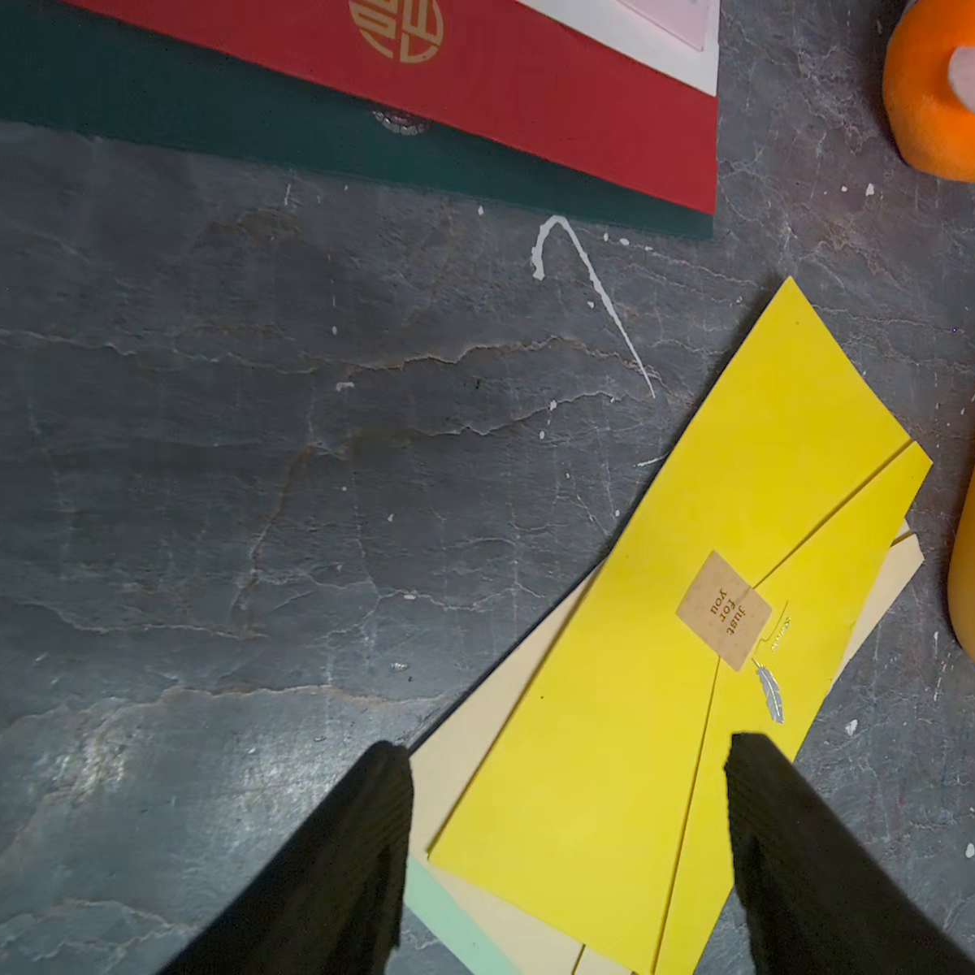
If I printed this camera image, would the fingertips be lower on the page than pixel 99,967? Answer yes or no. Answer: No
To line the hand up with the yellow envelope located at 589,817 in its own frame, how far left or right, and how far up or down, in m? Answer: 0.007 to the right, 0.092 down
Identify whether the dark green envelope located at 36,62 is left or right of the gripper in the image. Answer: left
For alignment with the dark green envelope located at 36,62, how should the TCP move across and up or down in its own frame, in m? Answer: 0.122 to the left, 0.109 up
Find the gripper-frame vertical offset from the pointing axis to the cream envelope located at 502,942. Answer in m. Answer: 0.113 down
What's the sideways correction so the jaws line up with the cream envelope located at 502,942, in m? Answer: 0.021 to the left
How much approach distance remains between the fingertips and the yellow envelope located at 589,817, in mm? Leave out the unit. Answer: 51
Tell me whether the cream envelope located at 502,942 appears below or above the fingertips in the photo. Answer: Below
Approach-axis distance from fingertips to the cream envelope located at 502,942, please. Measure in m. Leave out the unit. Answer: 0.027
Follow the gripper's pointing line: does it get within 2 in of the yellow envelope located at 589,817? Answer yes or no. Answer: No
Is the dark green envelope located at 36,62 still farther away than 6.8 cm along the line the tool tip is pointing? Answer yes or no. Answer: Yes
